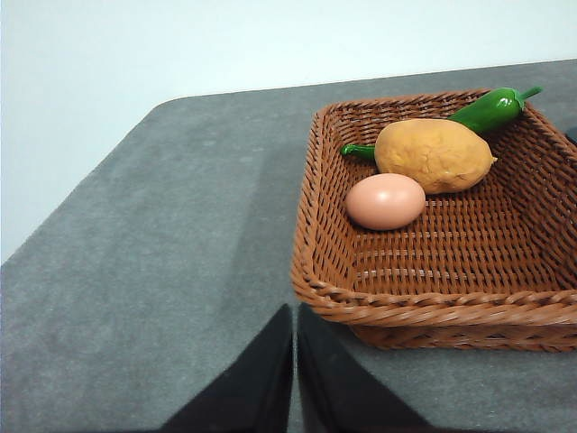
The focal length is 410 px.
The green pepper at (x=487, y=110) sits 36 cm from the camera.
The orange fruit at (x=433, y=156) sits 32 cm from the camera.
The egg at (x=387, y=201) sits 30 cm from the camera.
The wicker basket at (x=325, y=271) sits 24 cm from the camera.
